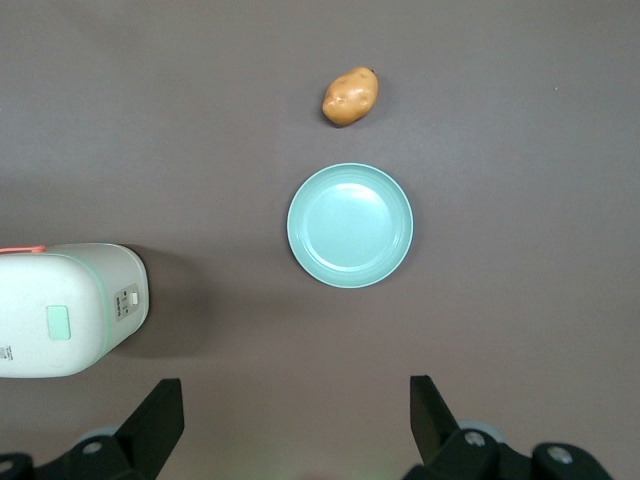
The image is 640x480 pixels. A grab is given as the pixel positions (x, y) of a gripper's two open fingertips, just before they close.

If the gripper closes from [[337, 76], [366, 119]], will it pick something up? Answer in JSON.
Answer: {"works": true}

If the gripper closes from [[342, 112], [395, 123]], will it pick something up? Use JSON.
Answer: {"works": false, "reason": "finger_hits_object"}

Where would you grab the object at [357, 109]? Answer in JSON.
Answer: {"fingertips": [[336, 74], [364, 124]]}

